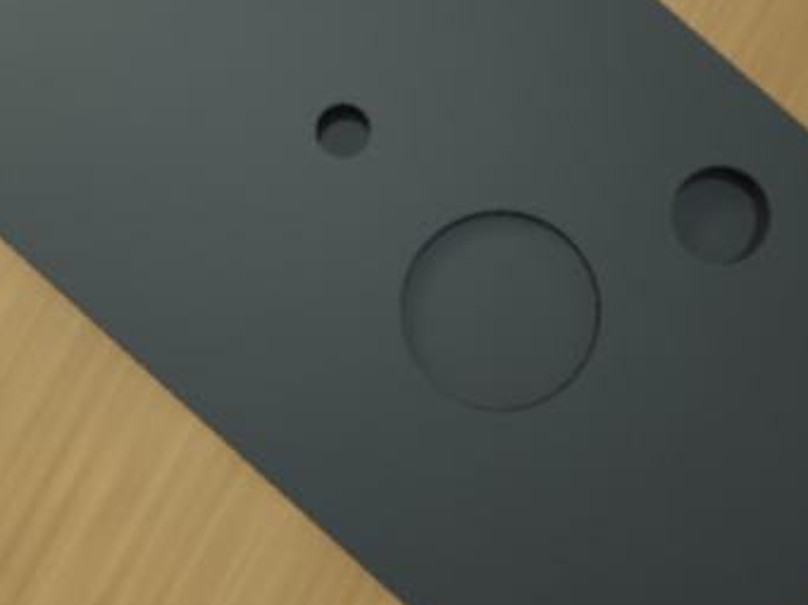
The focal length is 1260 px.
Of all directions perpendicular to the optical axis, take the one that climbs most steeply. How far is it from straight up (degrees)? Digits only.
89
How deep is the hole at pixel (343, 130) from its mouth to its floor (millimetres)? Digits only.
11
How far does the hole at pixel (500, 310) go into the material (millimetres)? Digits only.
5
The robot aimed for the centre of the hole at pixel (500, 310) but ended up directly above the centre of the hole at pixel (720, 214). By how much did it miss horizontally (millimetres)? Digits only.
48
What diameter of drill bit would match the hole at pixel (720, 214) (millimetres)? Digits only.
20
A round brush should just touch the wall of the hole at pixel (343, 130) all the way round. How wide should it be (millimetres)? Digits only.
11
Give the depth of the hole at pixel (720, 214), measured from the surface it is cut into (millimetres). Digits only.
10
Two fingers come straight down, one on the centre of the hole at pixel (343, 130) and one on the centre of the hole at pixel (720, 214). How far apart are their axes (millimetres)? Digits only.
78
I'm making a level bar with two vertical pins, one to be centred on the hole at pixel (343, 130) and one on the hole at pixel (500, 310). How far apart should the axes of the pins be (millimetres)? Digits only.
48
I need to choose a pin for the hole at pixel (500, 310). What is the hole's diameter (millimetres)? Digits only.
40
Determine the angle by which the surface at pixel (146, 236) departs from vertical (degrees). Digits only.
90
